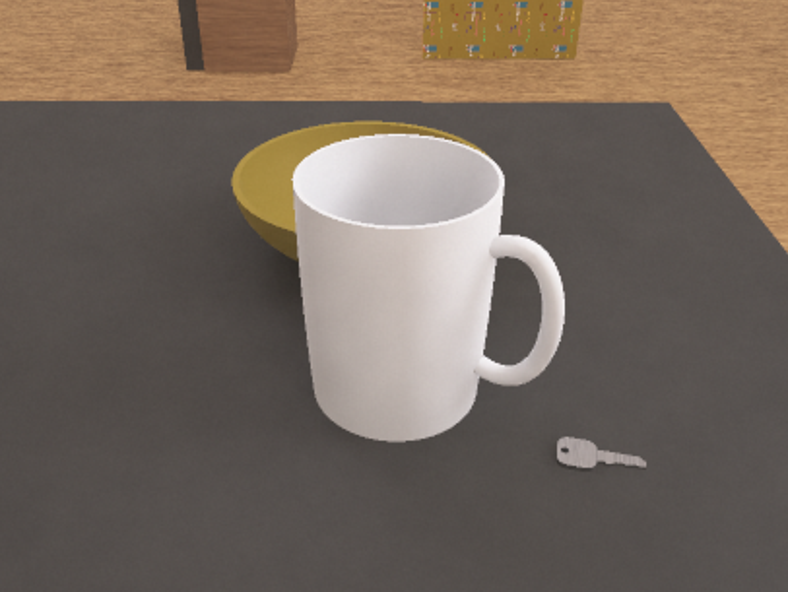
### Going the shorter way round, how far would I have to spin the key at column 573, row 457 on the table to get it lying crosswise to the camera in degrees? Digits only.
13

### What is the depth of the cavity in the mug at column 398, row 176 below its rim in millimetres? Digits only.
119

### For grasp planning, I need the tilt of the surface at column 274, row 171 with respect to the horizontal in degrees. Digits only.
61

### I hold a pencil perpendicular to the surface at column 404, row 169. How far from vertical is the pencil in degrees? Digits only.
89

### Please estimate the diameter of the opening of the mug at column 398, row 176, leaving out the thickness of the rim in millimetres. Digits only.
93

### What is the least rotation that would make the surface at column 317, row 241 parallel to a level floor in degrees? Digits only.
89

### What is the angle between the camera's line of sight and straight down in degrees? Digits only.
55

